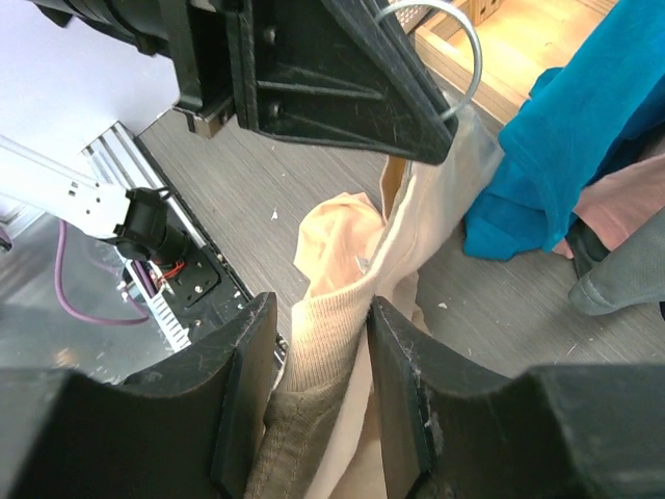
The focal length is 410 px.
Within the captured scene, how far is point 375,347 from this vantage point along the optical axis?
121 mm

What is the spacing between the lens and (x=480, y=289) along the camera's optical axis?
0.521 meters

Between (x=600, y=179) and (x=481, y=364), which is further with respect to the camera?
(x=481, y=364)

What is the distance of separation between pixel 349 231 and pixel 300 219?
0.102 m

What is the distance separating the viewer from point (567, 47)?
59.0cm

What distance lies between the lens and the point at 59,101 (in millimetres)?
684

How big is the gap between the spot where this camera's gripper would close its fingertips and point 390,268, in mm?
31

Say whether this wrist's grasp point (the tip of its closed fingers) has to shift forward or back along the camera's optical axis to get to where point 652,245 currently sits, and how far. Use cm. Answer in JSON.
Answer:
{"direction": "forward", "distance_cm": 6.5}

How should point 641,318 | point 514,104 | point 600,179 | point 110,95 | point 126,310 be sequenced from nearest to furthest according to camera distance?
point 600,179
point 641,318
point 514,104
point 126,310
point 110,95

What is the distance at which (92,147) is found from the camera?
0.768 metres

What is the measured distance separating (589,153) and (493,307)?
30.2cm

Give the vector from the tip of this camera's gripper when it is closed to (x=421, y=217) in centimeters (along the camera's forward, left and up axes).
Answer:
(4.1, -4.6, 3.5)

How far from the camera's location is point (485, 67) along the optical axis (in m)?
0.613

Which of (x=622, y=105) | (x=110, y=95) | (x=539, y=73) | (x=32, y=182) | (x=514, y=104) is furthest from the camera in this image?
(x=110, y=95)

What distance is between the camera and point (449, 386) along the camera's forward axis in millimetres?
68

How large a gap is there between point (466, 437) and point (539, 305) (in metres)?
0.510

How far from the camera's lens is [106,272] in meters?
0.670

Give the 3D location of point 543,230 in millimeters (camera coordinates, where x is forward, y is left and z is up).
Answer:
(478, -256, 28)

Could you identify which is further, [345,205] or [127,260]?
[127,260]

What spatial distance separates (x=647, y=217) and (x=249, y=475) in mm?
323

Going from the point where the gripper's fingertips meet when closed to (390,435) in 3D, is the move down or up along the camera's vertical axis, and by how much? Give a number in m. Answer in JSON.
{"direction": "down", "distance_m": 0.024}

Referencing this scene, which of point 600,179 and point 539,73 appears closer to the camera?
point 600,179

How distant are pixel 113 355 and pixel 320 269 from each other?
14.20 inches

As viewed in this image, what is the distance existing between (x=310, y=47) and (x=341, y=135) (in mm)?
37

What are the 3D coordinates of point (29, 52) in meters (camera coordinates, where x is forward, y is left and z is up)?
(0.607, 0.447, 0.303)

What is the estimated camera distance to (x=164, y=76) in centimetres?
76.8

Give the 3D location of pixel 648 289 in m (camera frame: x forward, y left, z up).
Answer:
(0.223, -0.178, -0.020)
